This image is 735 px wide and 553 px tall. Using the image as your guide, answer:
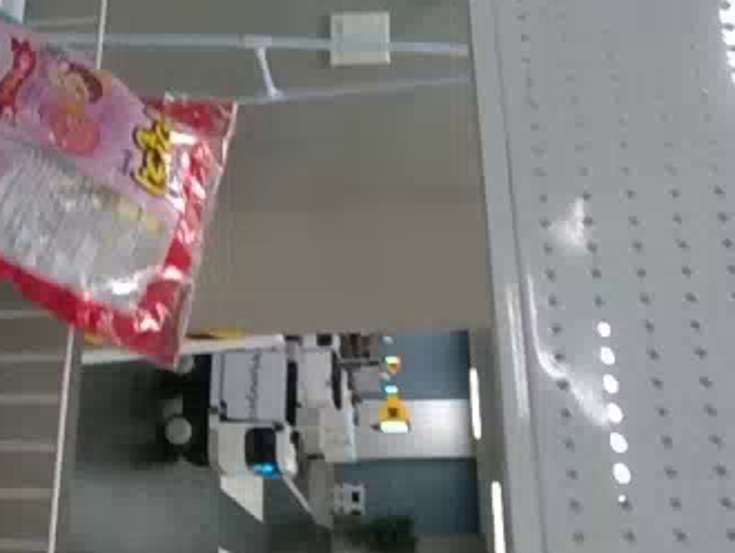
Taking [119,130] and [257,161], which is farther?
[257,161]

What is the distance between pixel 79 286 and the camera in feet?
1.514

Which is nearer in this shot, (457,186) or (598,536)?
(598,536)

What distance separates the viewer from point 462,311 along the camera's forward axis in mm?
2239

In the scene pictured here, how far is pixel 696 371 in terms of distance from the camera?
1.594 feet

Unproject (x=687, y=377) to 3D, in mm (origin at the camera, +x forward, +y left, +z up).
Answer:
(485, -170, -55)

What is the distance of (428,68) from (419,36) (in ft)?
0.238

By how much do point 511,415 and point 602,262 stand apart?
0.346ft

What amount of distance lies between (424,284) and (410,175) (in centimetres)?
43.7

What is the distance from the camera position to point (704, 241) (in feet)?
1.692

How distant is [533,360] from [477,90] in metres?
0.175

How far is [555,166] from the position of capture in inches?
20.98

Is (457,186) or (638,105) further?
(457,186)

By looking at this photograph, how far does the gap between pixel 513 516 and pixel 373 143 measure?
4.306ft

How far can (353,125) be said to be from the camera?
67.89 inches

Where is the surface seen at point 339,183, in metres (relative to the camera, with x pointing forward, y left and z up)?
(1.683, 0.055, 0.175)

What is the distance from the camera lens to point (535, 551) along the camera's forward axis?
44.7 centimetres

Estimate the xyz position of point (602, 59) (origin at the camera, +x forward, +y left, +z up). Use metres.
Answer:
(0.562, -0.143, 0.134)

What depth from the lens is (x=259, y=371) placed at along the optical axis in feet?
15.019

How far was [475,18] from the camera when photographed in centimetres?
57.3

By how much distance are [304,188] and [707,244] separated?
1222 mm
